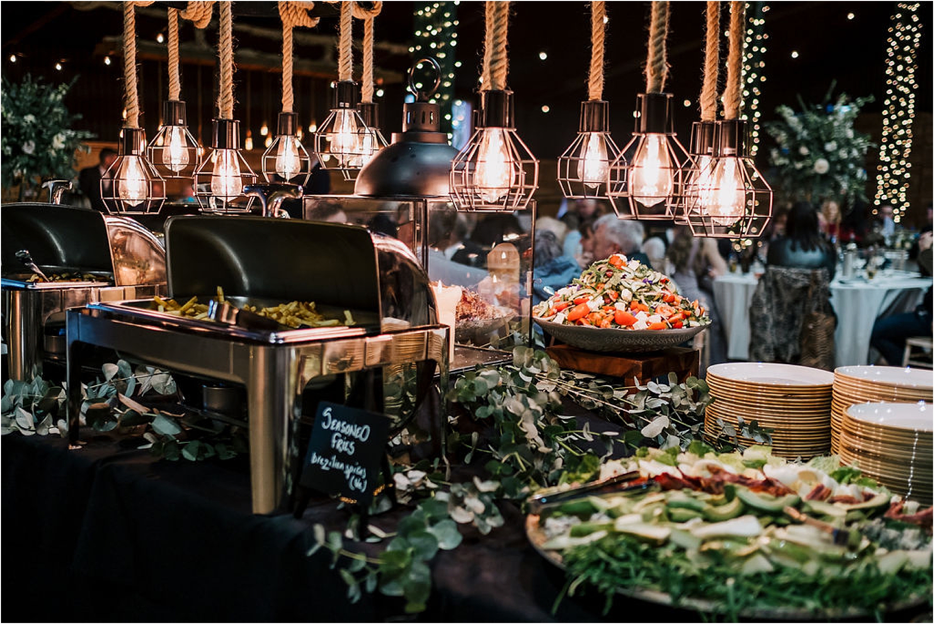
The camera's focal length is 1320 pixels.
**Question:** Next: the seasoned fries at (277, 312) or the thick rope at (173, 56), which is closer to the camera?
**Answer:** the seasoned fries

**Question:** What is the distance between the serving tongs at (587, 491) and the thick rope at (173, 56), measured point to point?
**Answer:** 156.5 centimeters

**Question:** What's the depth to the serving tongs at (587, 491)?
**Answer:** 204.6 centimeters

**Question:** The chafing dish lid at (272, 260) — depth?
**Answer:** 252.3 centimeters

